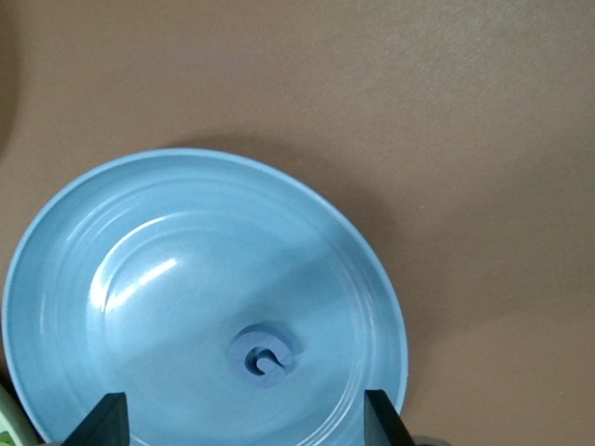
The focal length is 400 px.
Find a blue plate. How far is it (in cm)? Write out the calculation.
Position in the image: (148, 260)
Edges: (2, 323), (403, 323)
Size in the image = 403 - 2 = 401 px
Real size ≈ 19.6 cm
Distance from the camera = focal length · real size / size in the image = 400 · 19.6 / 401 = 19.6 cm
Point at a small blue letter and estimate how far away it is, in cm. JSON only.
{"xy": [266, 358], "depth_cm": 19.9}
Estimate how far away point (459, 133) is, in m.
0.177
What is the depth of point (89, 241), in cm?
20.2
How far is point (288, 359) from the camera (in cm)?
19.9
